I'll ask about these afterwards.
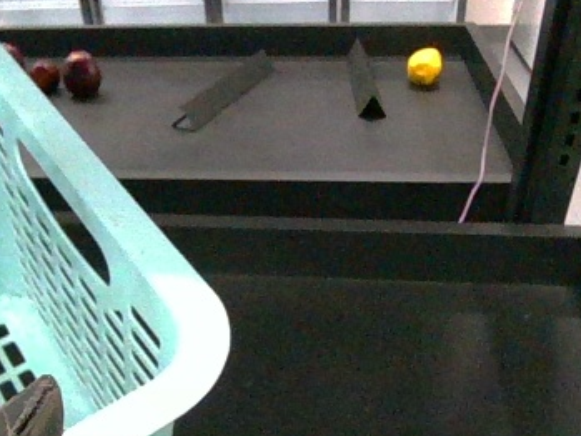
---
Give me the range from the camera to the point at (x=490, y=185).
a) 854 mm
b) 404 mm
a)
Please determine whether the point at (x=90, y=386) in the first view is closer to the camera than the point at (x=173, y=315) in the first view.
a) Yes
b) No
b)
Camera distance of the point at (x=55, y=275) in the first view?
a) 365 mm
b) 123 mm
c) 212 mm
a)
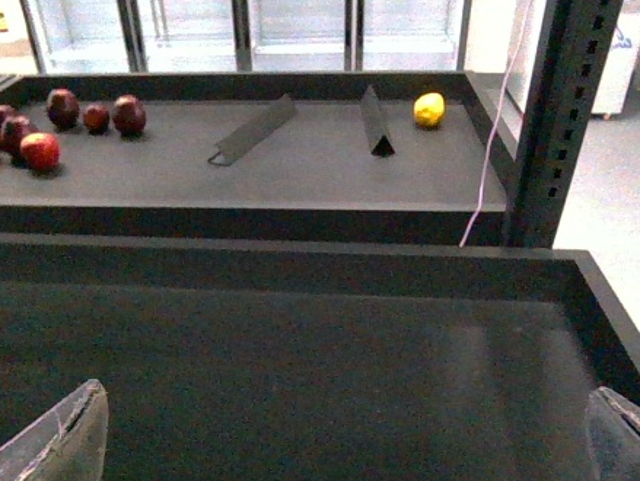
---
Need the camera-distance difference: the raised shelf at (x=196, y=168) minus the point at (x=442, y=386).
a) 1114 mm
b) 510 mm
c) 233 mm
b)
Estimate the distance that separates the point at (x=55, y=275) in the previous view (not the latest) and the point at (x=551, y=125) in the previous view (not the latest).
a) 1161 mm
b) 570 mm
b)
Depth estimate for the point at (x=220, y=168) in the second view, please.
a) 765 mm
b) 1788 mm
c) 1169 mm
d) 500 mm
c)
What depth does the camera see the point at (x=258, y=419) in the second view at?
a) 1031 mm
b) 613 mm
b)
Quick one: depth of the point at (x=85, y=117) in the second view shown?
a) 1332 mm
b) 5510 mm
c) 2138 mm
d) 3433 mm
a)
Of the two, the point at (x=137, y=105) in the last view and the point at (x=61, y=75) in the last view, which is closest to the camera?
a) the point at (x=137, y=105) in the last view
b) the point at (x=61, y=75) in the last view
a)
